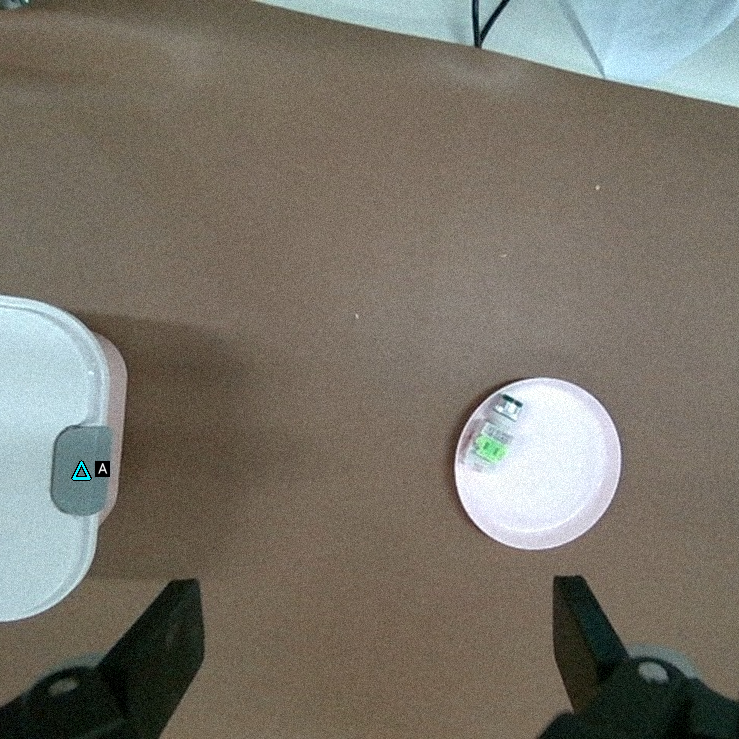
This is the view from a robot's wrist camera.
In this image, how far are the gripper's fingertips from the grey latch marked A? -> about 35.9 cm
